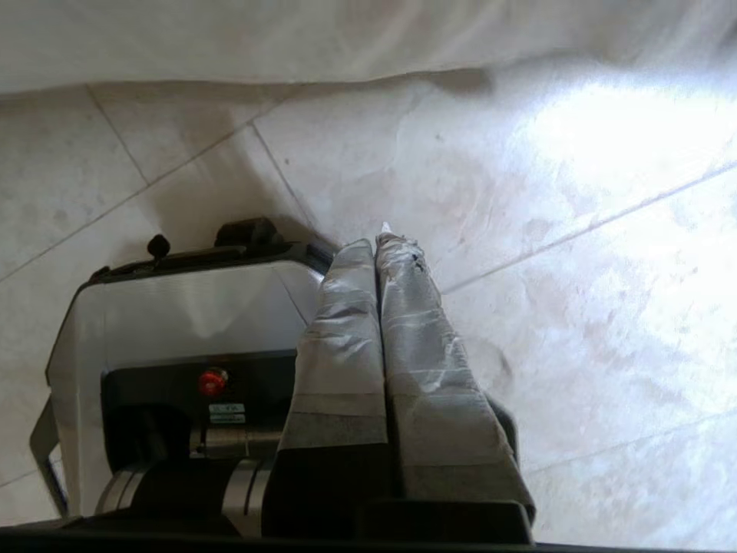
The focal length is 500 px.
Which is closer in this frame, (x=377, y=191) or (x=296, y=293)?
(x=296, y=293)

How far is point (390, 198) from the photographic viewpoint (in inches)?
26.59

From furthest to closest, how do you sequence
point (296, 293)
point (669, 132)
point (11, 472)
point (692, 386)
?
point (11, 472) → point (692, 386) → point (669, 132) → point (296, 293)

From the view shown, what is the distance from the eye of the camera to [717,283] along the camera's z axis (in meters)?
0.670

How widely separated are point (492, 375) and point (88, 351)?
54.3cm

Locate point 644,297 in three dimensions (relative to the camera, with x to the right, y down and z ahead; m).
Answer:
(0.368, 0.028, 0.686)

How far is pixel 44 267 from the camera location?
0.770 metres

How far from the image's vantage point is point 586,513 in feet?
2.714

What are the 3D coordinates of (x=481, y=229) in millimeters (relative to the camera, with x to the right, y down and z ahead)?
(151, -63, 676)

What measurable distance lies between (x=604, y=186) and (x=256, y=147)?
17.88 inches

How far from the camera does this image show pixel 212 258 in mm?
483

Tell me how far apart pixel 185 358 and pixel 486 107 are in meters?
0.461

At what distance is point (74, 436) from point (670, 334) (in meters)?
0.775

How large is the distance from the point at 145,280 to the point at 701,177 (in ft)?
2.147

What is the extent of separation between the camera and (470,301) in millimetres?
713

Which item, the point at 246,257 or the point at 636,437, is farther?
the point at 636,437

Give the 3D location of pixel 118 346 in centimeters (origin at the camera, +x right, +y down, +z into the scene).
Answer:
(-26.4, 7.4, 50.6)

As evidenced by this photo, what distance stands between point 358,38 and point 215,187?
471 millimetres

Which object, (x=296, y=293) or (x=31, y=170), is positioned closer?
(x=296, y=293)

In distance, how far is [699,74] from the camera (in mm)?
588

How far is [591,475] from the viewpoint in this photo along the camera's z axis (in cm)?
79.7

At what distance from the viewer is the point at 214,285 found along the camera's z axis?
0.467 metres

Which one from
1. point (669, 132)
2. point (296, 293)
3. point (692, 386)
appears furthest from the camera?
point (692, 386)
